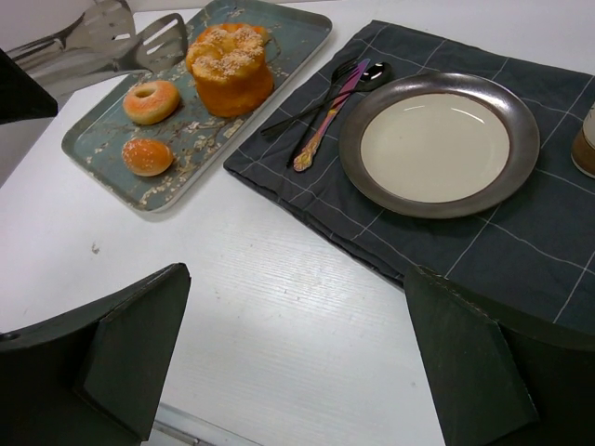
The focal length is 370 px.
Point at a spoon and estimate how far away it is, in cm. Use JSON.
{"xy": [378, 73], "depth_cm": 52.3}
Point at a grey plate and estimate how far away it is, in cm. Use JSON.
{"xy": [519, 123], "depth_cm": 40.9}
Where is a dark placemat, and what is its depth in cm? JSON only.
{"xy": [523, 253], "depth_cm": 35.8}
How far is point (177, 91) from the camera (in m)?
0.603
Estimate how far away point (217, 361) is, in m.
0.391
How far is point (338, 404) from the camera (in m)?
0.341
